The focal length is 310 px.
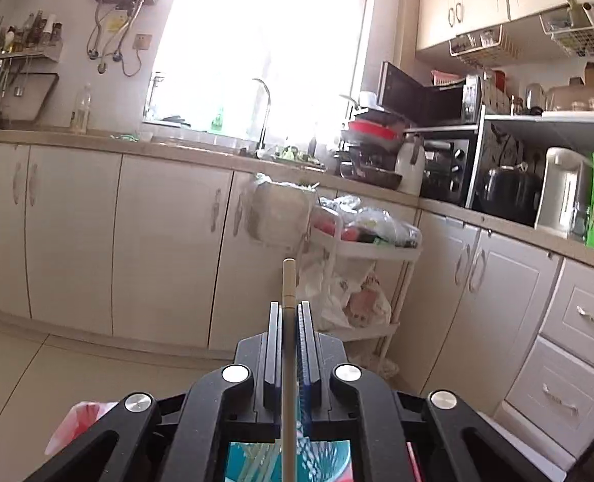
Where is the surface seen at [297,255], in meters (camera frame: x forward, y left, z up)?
(1.073, -0.001, -0.049)

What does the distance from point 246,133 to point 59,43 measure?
1168 mm

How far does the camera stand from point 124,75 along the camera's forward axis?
1.203 metres

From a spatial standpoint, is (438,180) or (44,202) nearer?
(44,202)

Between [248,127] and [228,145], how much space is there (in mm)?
161

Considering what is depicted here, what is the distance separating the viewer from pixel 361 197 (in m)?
1.132

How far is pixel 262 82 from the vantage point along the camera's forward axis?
50.20 inches

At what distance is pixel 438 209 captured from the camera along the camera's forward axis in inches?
43.71

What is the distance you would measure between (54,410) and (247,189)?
96.1cm

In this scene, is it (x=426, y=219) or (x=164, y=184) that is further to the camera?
(x=426, y=219)

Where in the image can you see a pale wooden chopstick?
(288, 281)

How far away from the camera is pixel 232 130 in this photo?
1.498m

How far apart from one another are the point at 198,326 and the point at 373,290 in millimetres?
647

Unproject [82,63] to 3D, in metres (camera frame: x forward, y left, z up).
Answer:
(1.103, 1.063, 0.884)

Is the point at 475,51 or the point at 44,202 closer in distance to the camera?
the point at 44,202

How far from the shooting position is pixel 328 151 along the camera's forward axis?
1.656 m

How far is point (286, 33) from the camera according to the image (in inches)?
58.01

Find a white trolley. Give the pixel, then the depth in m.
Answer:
(368, 252), 0.878 m

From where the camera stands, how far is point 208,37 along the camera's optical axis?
1353 millimetres
